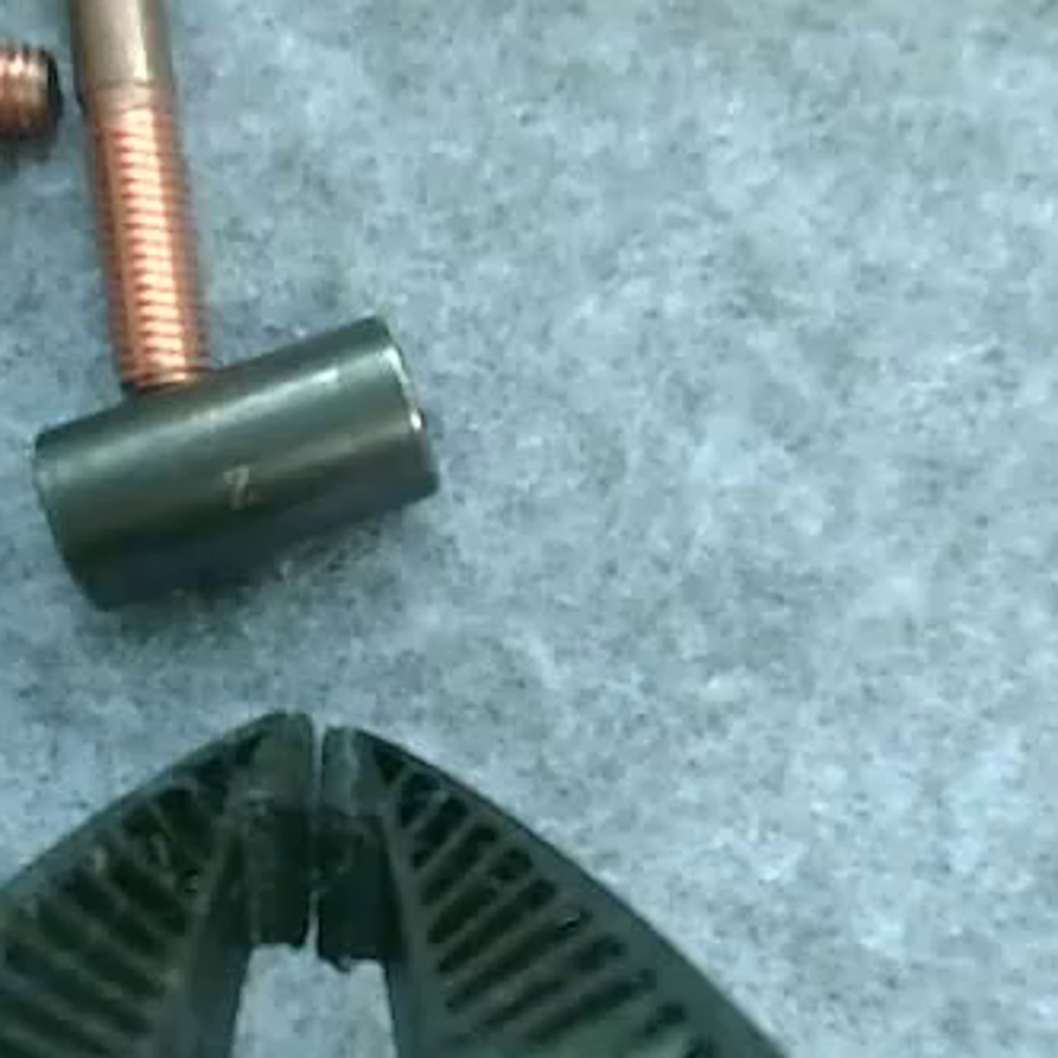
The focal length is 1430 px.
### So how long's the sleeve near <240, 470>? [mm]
35

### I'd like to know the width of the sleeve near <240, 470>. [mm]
17

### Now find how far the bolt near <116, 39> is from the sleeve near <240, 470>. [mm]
47

